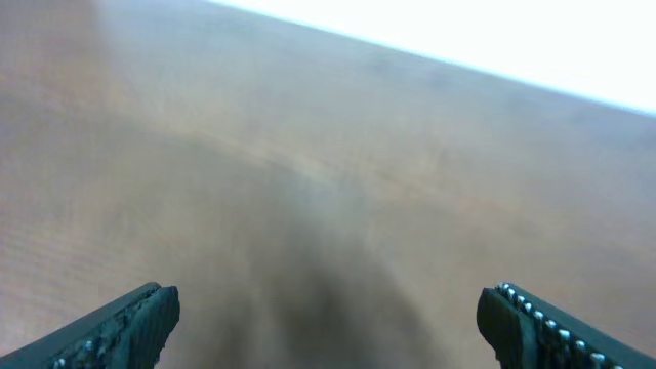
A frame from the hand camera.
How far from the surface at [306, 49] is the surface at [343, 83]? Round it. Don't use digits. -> three inches
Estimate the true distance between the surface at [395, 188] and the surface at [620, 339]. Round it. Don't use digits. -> seven inches
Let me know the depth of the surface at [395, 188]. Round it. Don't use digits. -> eleven inches
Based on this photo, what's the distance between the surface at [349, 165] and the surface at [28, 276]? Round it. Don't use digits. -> nine inches
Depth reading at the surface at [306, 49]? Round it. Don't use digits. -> sixteen inches
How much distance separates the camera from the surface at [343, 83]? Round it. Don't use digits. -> fourteen inches
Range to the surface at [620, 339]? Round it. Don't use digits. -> eight inches
